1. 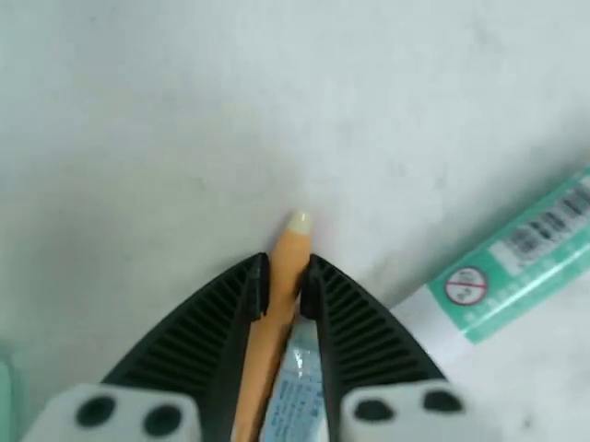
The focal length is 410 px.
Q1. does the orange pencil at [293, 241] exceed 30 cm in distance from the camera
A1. No.

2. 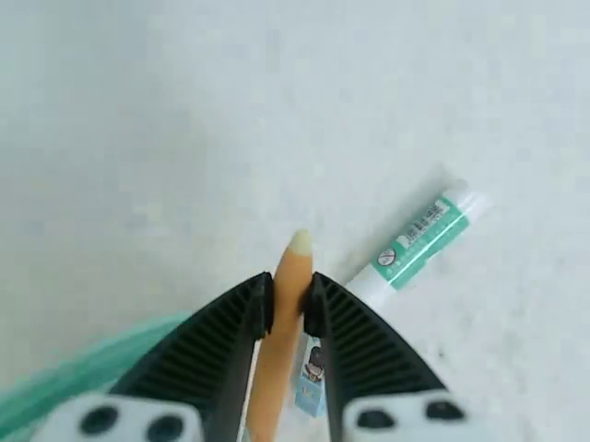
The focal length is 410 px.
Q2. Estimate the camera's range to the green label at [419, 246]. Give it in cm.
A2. 21.6

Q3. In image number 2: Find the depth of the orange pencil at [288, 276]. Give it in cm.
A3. 12.8

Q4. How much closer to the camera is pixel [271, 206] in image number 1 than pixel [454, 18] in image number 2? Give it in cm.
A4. 6.5

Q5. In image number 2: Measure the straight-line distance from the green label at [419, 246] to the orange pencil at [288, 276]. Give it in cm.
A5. 10.9

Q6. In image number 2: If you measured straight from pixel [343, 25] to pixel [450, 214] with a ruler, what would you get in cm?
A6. 11.5

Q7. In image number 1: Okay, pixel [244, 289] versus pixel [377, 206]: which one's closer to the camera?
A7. pixel [244, 289]

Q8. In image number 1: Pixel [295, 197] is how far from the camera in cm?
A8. 14.8

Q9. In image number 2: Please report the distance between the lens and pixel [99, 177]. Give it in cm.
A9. 24.1

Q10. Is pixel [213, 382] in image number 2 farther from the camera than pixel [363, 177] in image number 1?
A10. No.

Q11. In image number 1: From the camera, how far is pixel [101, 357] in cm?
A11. 16.2

